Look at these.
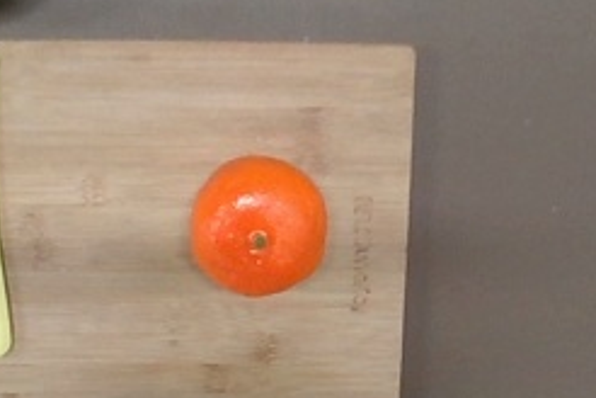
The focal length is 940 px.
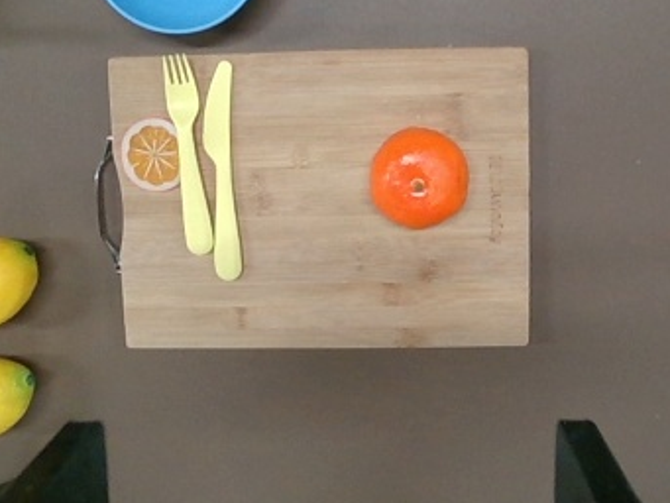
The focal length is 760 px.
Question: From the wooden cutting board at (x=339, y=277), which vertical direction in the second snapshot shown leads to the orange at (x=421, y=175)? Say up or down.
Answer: up

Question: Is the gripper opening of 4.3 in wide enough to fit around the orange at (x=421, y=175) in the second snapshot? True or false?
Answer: true

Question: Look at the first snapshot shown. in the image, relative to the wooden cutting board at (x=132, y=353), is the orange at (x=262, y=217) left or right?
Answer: right

